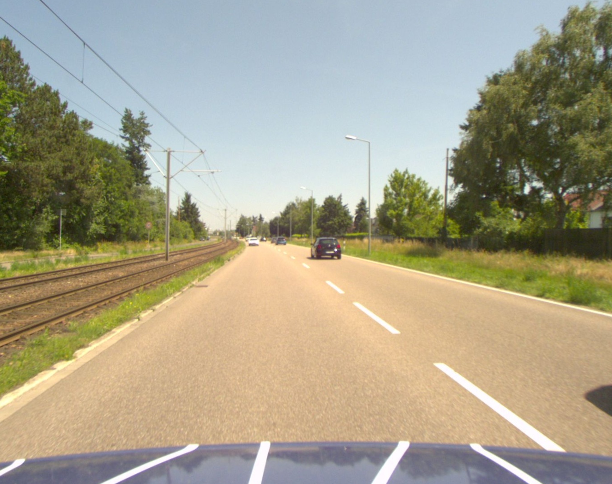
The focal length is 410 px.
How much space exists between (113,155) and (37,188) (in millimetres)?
13827

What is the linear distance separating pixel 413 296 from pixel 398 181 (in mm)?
48490

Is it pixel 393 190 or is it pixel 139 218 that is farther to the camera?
pixel 393 190

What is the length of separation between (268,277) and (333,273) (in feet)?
10.1

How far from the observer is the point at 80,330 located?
695 cm

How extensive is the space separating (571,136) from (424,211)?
3087cm

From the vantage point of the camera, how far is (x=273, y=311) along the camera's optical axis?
9.26 meters

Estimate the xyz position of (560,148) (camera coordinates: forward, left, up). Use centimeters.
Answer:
(2724, -1562, 585)

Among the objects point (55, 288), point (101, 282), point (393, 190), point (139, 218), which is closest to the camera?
point (55, 288)

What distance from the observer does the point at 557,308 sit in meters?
9.80

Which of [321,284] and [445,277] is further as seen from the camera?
[445,277]

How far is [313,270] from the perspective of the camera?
64.1 ft

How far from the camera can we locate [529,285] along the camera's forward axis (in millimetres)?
13517

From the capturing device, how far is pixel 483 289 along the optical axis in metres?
13.1

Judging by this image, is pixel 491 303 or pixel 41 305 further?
pixel 491 303

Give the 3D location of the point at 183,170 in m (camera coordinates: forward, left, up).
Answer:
(26.12, 8.14, 4.70)

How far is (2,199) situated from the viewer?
26.0 metres

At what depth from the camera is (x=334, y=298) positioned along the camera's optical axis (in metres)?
10.9

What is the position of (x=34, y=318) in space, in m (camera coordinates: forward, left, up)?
(8.32, 5.90, -1.66)

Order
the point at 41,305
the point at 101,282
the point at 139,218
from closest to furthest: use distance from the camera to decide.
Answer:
the point at 41,305 < the point at 101,282 < the point at 139,218

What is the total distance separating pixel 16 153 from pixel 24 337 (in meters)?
23.1

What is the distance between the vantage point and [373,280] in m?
15.5

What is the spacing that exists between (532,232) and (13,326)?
31591 millimetres
